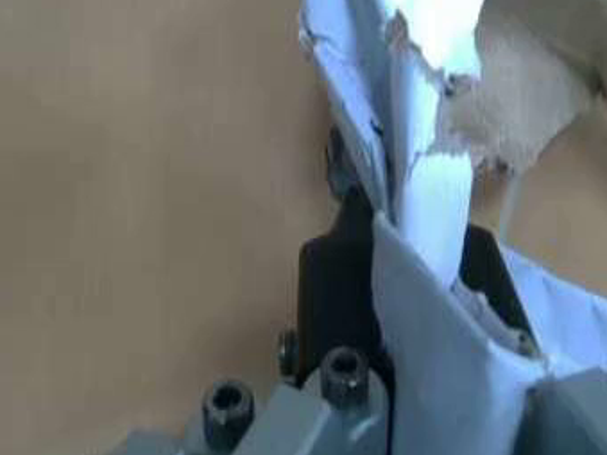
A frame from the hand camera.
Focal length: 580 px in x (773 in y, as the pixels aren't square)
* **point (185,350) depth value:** 0.18 metres
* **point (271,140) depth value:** 0.20 metres
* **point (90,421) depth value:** 0.17 metres
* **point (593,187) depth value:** 0.18 metres
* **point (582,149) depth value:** 0.19 metres
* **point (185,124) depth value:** 0.20 metres
